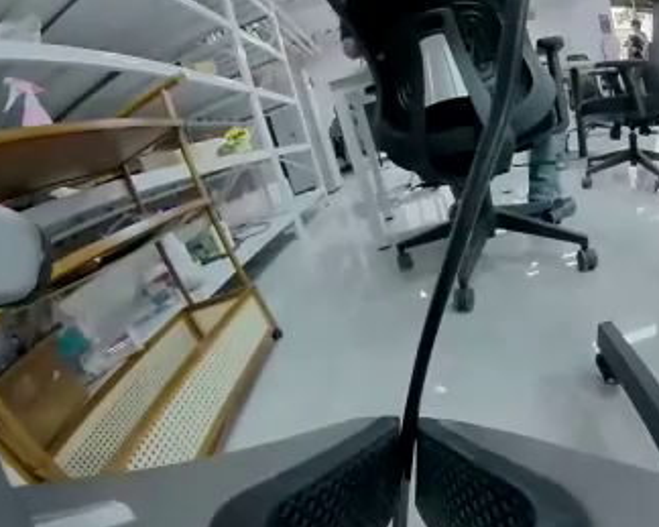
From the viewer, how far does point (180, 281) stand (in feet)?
3.17

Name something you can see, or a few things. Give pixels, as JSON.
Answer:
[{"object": "cable", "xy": [501, 106]}]

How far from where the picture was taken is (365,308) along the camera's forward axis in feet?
3.01

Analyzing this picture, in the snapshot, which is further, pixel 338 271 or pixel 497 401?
pixel 338 271

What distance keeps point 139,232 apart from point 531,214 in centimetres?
115.3

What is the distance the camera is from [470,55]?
1.827 ft

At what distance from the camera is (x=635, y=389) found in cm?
25.0

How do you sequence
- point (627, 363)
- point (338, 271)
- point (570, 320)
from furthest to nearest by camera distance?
point (338, 271) > point (570, 320) > point (627, 363)

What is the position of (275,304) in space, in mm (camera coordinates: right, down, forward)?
(-207, 154, 1195)

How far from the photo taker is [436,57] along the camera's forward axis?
1.819 ft

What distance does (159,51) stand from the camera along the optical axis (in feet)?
5.26

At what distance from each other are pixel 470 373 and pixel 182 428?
0.54 m

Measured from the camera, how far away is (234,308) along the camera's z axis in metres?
0.78

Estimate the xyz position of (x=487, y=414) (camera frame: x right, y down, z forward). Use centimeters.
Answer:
(24.6, 25.1, 42.5)

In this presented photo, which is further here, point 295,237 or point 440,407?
point 295,237

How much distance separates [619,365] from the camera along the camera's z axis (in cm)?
29.2

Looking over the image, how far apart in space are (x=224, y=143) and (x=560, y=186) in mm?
1579

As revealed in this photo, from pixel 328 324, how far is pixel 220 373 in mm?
346
